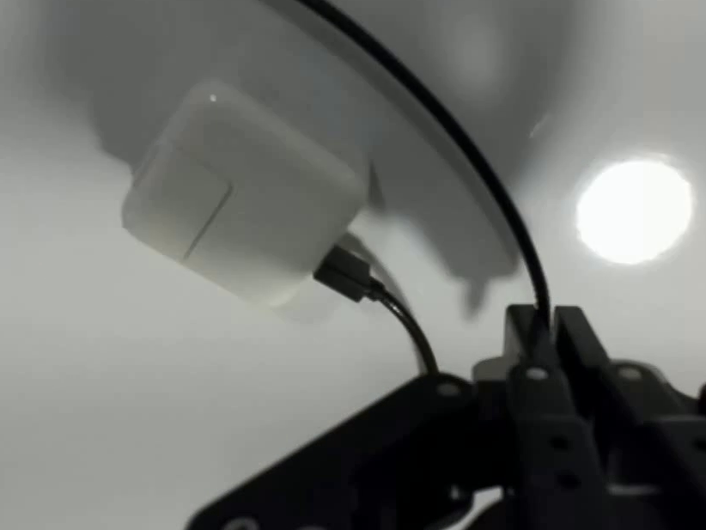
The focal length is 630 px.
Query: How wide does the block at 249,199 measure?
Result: 0.044 meters
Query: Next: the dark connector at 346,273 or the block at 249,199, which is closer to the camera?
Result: the block
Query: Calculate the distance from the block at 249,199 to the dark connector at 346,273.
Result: 0.040 meters
